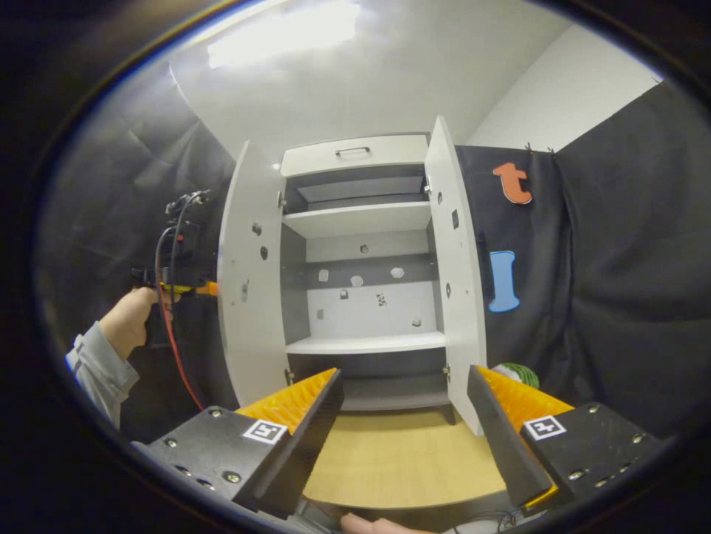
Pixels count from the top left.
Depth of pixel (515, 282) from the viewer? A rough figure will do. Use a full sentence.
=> Seen from the camera, pixel (515, 282) lies at a depth of 0.93 meters.
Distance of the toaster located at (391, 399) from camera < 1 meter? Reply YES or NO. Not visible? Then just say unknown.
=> unknown
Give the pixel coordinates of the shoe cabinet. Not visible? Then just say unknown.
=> (361, 222)
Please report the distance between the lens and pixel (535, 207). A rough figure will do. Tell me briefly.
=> The camera depth at pixel (535, 207) is 0.92 meters.
